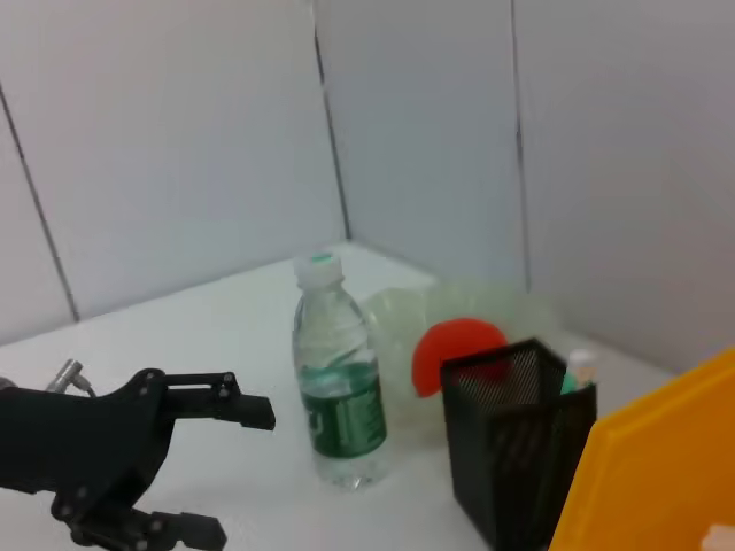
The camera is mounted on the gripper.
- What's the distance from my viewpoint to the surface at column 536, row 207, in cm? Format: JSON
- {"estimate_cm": 68}
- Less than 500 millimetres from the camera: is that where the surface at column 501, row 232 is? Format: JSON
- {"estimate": false}
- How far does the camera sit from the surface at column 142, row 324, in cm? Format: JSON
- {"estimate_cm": 87}
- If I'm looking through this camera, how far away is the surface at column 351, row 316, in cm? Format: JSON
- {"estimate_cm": 48}
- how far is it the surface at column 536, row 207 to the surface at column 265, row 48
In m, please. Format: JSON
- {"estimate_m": 0.45}
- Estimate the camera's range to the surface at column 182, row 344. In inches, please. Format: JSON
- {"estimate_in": 31}
